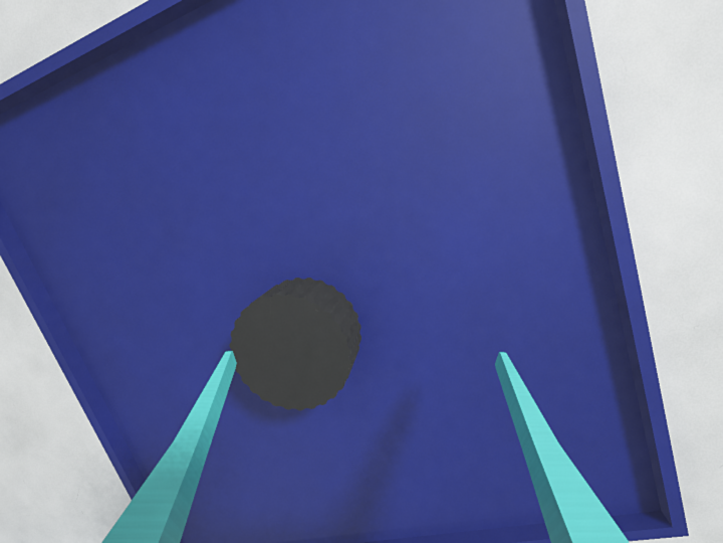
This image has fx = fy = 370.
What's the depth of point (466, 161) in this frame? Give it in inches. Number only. 6.4
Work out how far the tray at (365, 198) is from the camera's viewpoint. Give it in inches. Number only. 6.9
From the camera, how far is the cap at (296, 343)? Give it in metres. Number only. 0.168
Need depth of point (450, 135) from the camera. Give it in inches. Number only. 6.4
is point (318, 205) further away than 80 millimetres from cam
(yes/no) yes
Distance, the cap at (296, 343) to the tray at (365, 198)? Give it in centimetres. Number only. 7.4
